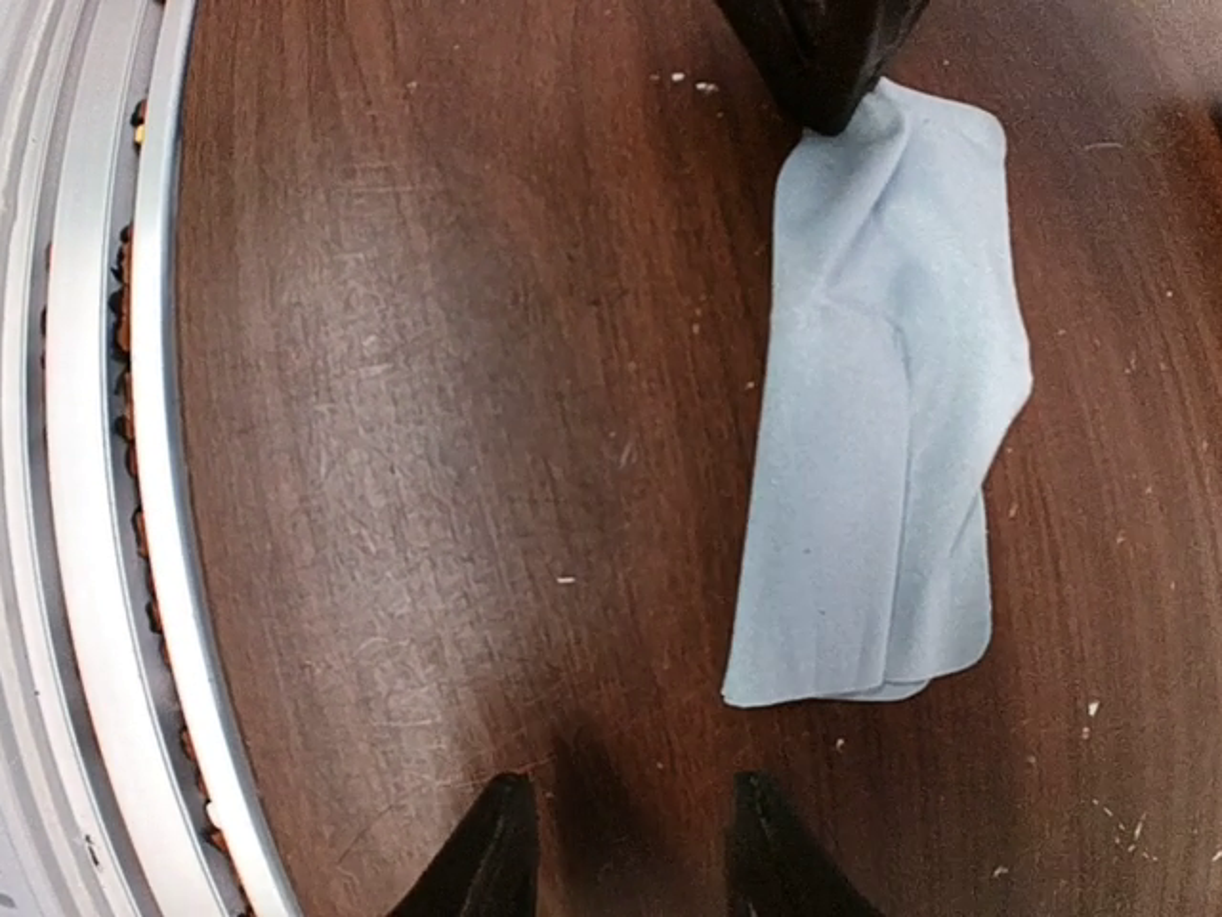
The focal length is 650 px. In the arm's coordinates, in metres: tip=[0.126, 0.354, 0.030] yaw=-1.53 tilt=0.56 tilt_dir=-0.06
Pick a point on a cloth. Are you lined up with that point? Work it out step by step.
Cloth: at (879, 423)
Spot straight below the gripper: (623, 761)
Offset right in the image ≈ 0.052 m
Offset up in the image ≈ 0.063 m
Image right, in the arm's axes = (cos(yaw), sin(yaw)) = (cos(-1.53), sin(-1.53)) = (0.041, -0.999)
Image up, in the arm's axes = (-sin(yaw), cos(yaw)) = (0.999, 0.041)
Move = offset right × image right + offset up × image up = 0.052 × (0.041, -0.999) + 0.063 × (0.999, 0.041) = (0.065, -0.049) m
New position = tip + move = (0.126, 0.354) + (0.065, -0.049) = (0.191, 0.305) m
Distance to move = √(0.065² + (-0.049)²) = 0.081 m
Lined up (within 0.02 m)? 0.081 ≥ 0.02, so no
